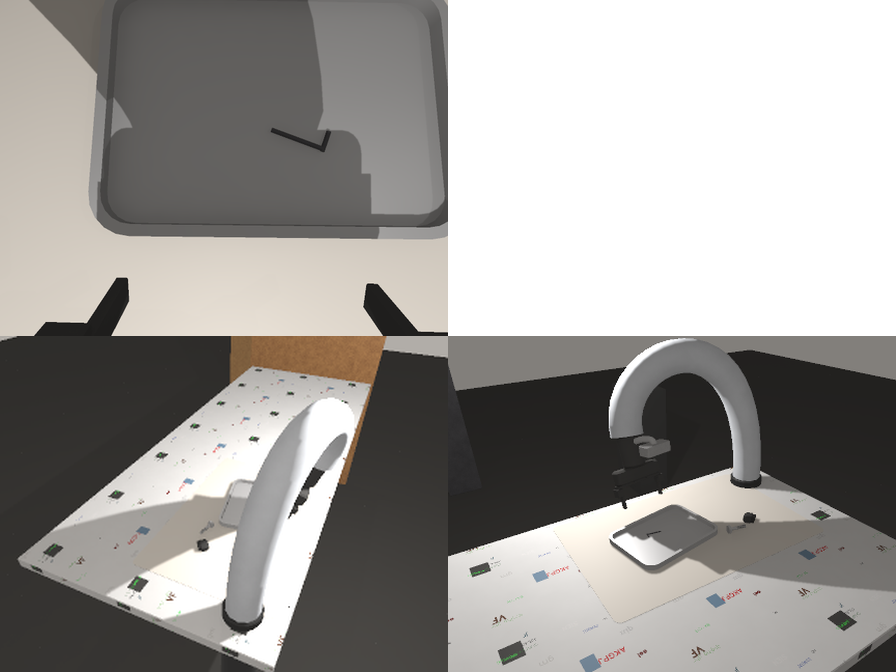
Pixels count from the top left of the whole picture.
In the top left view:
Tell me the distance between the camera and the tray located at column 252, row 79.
approx. 18.3 cm
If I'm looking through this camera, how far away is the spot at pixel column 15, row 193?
approx. 17.5 cm
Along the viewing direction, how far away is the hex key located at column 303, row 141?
approx. 17.5 cm
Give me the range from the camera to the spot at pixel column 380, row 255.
approx. 17.2 cm
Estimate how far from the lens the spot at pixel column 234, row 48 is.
approx. 18.6 cm
